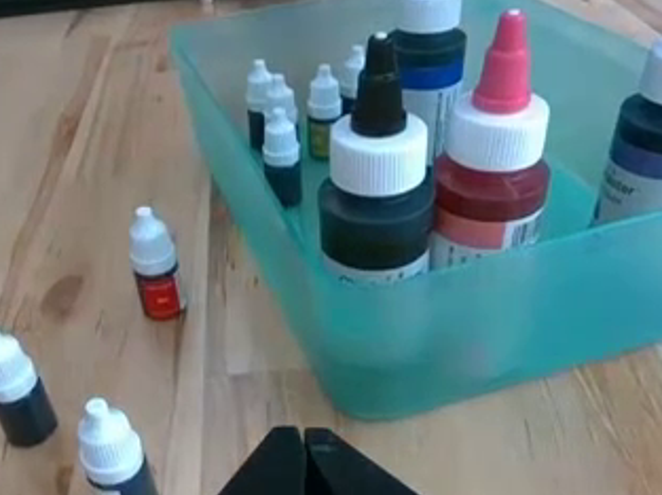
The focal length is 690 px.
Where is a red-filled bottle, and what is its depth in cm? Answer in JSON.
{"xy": [491, 168], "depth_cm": 19.4}
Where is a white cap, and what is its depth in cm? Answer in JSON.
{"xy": [111, 441], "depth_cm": 19.6}
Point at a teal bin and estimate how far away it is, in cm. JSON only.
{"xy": [476, 326], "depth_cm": 21.1}
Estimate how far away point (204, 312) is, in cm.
29.4
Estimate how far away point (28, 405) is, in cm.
23.5
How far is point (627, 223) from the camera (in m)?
0.200
